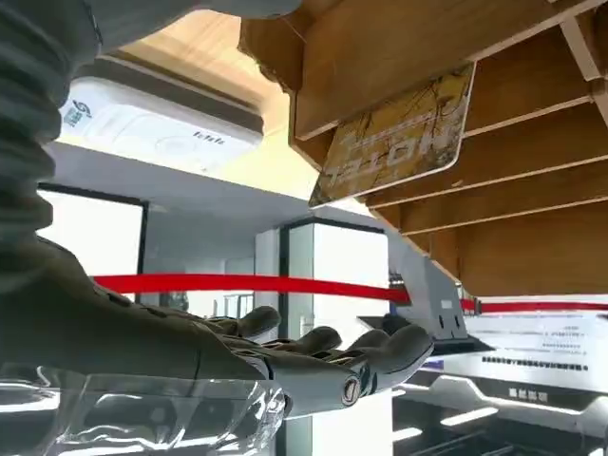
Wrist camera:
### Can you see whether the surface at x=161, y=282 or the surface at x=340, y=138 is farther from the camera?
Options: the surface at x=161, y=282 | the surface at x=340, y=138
the surface at x=161, y=282

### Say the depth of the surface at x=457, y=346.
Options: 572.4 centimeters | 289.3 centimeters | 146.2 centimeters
146.2 centimeters

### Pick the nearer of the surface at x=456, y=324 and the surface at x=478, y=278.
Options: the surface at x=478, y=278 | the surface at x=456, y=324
the surface at x=478, y=278

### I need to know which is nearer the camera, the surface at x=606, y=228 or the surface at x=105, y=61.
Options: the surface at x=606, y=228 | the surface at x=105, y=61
the surface at x=606, y=228

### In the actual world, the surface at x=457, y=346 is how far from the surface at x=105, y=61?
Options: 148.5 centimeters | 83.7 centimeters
148.5 centimeters

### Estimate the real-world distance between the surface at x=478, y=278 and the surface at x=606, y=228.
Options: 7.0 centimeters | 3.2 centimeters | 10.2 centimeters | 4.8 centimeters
7.0 centimeters

